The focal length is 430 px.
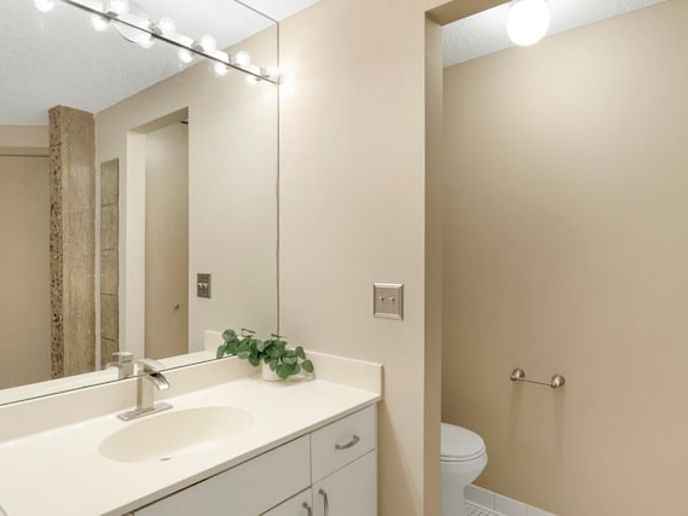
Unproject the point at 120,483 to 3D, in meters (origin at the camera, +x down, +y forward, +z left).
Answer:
(0.48, 0.92, 0.47)

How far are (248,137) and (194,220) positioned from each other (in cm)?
42

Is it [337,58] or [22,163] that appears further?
[337,58]

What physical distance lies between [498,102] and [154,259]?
1.82m

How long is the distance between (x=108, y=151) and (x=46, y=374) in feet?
2.35

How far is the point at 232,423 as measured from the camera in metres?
1.40

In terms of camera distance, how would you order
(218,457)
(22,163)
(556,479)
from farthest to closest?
1. (556,479)
2. (22,163)
3. (218,457)

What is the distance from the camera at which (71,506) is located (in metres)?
0.84

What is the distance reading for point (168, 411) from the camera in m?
1.36

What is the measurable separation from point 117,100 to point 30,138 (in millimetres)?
291

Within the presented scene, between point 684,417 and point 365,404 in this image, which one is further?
point 684,417

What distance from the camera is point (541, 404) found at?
2.10 metres

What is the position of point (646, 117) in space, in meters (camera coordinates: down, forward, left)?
(-0.60, 1.81, -1.29)

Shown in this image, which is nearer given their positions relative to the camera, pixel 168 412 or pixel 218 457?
pixel 218 457

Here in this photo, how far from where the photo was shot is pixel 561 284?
2029 millimetres

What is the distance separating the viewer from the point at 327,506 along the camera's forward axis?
1.27m

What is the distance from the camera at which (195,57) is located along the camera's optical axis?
5.42 ft

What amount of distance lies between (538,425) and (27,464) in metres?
2.05

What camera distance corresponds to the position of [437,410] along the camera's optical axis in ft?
4.78

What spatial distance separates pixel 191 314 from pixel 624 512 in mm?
2062

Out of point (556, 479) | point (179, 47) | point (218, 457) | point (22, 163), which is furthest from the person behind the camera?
point (556, 479)

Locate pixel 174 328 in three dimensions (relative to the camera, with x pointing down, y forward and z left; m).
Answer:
(0.26, 1.63, 0.64)

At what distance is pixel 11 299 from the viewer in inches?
49.2
